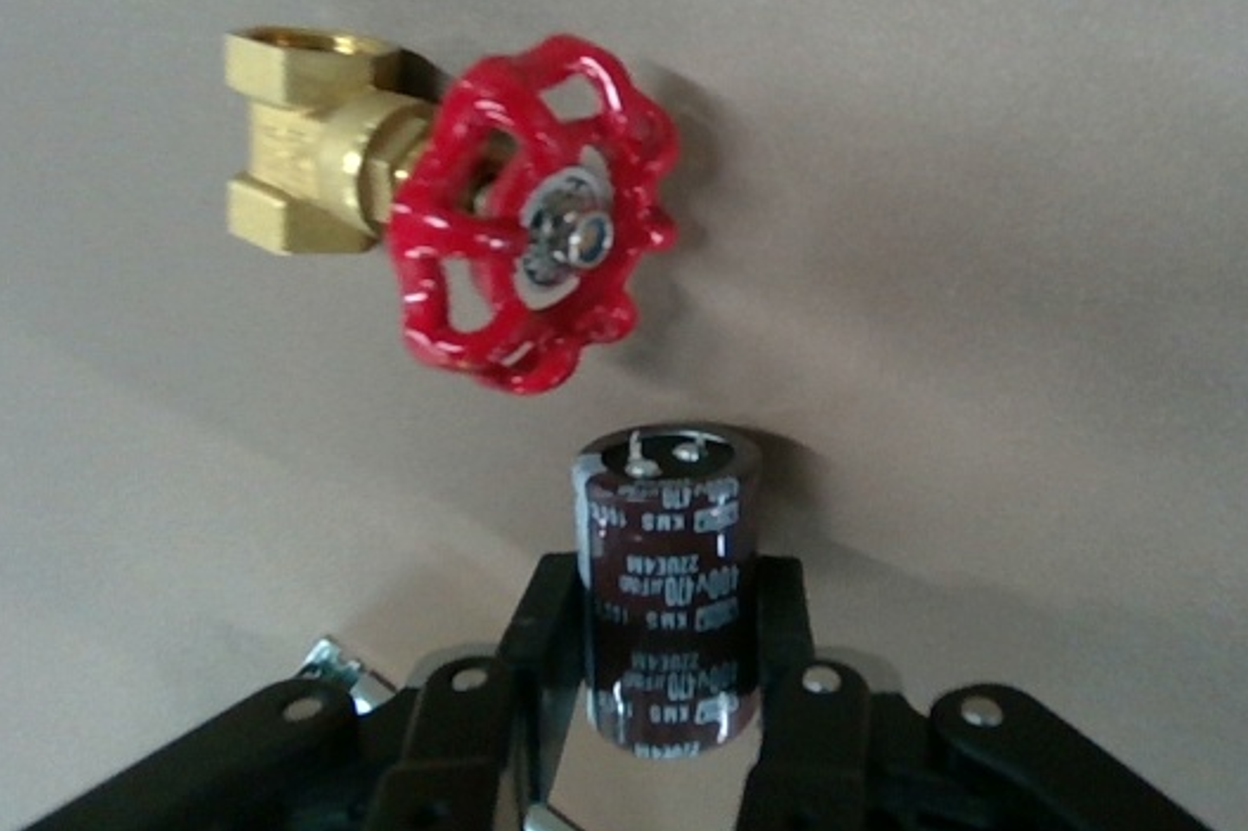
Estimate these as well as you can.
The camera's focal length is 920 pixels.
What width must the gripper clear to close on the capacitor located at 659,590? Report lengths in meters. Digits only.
0.027
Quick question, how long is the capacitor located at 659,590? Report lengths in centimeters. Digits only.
5.2
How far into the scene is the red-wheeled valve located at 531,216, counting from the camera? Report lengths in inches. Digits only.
4.9
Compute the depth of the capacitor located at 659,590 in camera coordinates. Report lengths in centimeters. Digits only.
13.9
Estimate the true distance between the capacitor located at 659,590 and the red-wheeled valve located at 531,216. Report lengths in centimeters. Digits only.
5.9
